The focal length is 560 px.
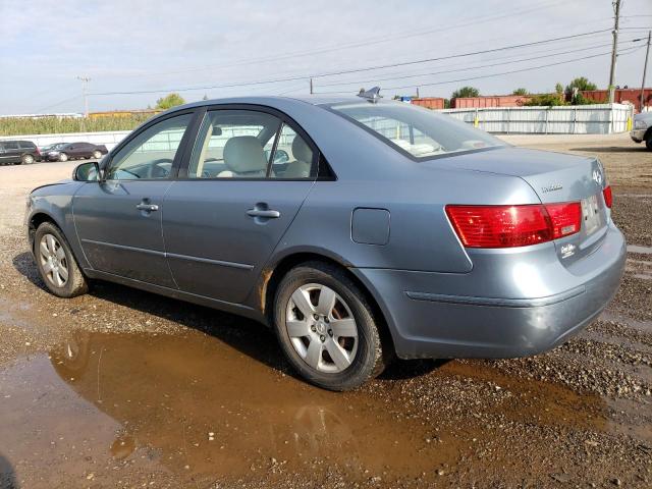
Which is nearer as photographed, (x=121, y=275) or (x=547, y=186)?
(x=547, y=186)

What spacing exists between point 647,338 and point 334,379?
6.92ft

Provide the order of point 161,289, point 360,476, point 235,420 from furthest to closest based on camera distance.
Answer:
point 161,289
point 235,420
point 360,476

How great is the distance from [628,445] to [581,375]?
70 cm

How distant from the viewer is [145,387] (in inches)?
133

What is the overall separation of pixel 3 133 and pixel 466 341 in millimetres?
55681

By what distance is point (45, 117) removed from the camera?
52.3 metres

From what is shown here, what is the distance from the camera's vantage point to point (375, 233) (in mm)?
2758

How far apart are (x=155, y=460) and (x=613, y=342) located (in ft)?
9.34

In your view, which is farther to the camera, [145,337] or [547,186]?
[145,337]

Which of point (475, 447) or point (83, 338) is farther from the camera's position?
point (83, 338)

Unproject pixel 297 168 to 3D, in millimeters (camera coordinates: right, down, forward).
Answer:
(-160, -434, 3213)

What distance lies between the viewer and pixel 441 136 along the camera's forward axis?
11.3 feet

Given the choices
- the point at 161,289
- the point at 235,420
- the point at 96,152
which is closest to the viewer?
the point at 235,420

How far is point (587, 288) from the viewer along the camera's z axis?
2680mm

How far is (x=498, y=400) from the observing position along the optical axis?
9.88ft

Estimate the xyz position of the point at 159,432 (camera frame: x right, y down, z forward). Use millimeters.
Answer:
(-853, 962, 2873)

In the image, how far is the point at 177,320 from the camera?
14.6ft

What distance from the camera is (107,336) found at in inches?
165

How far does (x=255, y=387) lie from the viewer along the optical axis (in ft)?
10.8

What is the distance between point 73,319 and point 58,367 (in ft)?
3.06

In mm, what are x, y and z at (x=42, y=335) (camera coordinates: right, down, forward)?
(-2164, 695, 4281)

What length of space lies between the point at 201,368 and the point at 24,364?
1.25m
